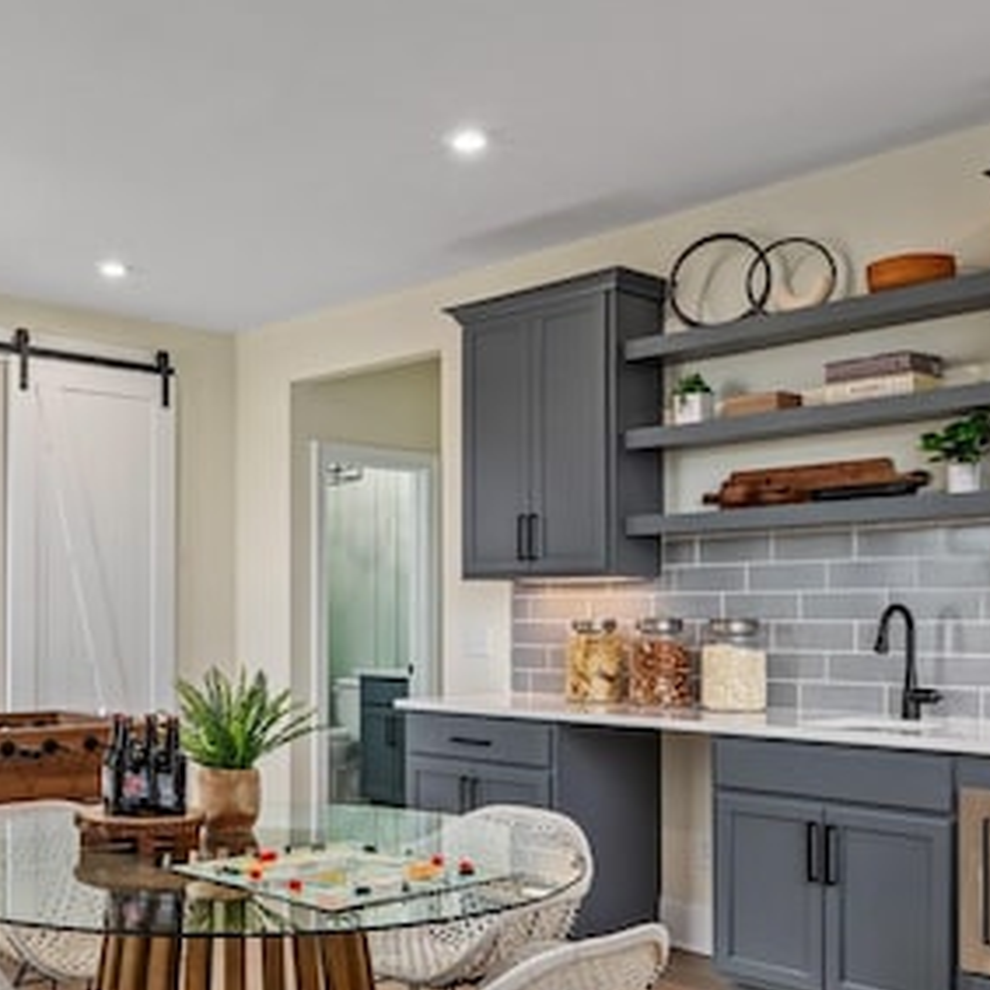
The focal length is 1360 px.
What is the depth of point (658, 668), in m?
4.707
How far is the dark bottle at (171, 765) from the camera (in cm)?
292.2
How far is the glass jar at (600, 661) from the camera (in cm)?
487.1
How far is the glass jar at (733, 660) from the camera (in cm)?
446.9
